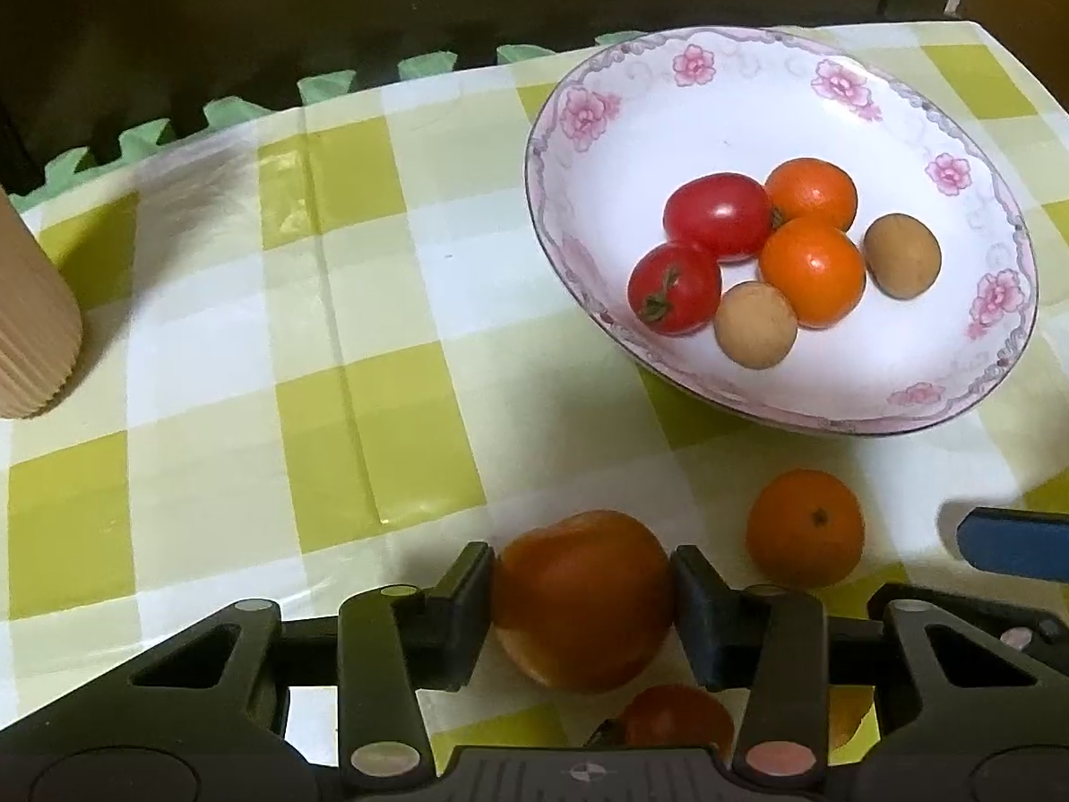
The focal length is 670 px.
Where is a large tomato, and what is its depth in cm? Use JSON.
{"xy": [581, 595], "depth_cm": 12.8}
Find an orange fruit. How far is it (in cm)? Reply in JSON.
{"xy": [810, 260], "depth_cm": 19.1}
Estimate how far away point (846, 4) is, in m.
0.293
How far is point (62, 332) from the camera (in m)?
0.177
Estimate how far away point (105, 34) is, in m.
0.198
